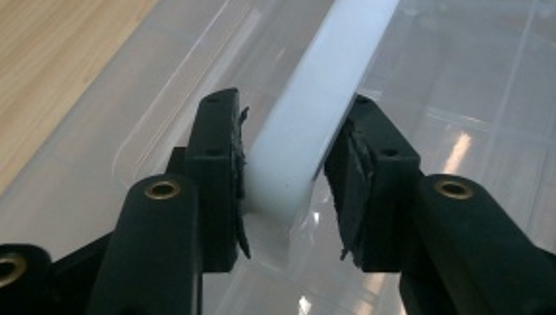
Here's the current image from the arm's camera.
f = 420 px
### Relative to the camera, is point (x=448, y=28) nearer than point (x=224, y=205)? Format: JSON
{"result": false}

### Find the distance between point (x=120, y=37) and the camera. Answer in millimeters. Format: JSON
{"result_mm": 364}

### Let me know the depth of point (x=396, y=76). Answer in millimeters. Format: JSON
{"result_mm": 372}

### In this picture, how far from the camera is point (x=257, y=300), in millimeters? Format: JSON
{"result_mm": 301}

